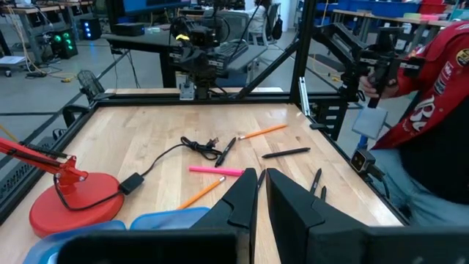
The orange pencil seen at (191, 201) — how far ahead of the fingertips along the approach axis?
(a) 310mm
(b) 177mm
a
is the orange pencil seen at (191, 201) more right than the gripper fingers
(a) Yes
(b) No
b
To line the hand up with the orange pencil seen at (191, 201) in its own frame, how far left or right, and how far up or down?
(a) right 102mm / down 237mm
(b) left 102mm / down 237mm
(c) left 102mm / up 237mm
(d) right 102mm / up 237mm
b
